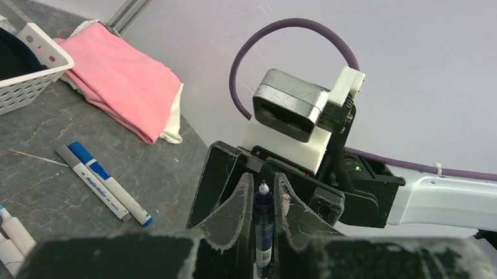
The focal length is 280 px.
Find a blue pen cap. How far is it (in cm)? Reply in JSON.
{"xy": [75, 146], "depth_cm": 35.5}
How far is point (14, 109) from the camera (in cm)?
32.7
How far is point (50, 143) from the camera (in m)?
0.344
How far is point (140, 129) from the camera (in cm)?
47.9
